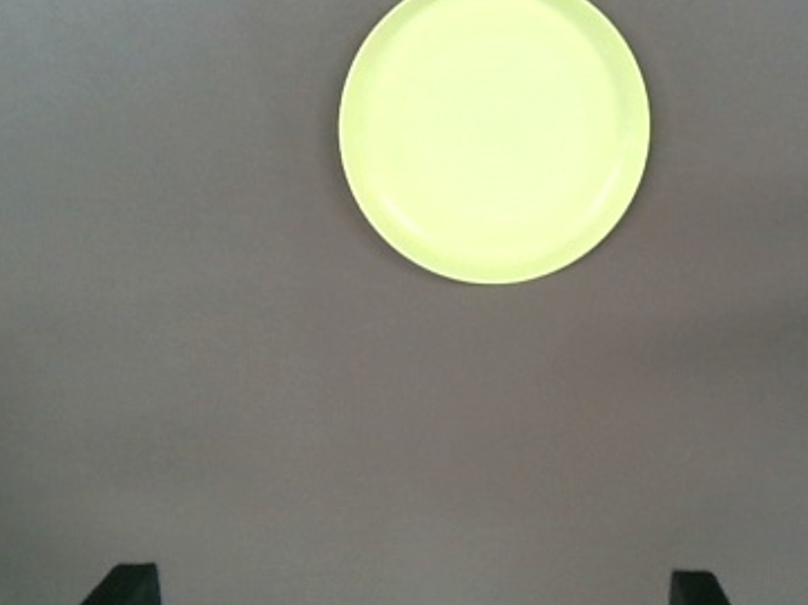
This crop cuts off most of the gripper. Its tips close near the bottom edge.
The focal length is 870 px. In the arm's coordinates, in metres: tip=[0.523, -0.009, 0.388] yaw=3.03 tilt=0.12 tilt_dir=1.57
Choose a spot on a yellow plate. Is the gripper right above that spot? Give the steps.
Yellow plate: at (492, 130)
Where the gripper would land: (448, 230)
Error right in the picture ≈ 0.028 m
Error up in the picture ≈ 0.062 m
Picture right, in the arm's axes = (cos(yaw), sin(yaw)) = (cos(3.03), sin(3.03)) = (-0.994, 0.111)
Picture up, in the arm's axes = (-sin(yaw), cos(yaw)) = (-0.111, -0.994)
Move = error right × picture right + error up × picture up = 0.028 × (-0.994, 0.111) + 0.062 × (-0.111, -0.994) = (-0.035, -0.059) m
Goal = tip + move = (0.523, -0.009) + (-0.035, -0.059) = (0.488, -0.068) m
Length of the move = √((-0.035)² + (-0.059)²) = 0.069 m
Lined up (within 0.02 m)? 0.069 ≥ 0.02, so no
